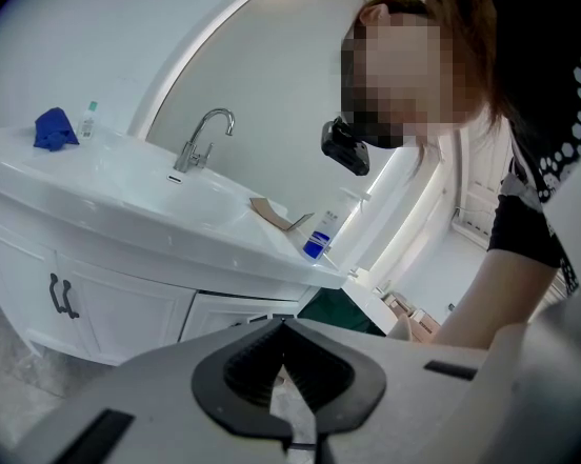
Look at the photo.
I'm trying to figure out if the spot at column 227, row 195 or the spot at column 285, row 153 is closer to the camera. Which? the spot at column 227, row 195
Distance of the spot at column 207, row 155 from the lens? 0.537 m
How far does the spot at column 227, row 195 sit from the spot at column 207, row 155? 0.176 m
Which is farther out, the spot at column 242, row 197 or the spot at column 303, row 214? the spot at column 303, row 214
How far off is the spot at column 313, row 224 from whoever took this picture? 1.288 m
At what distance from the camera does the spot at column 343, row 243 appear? 1.453 m
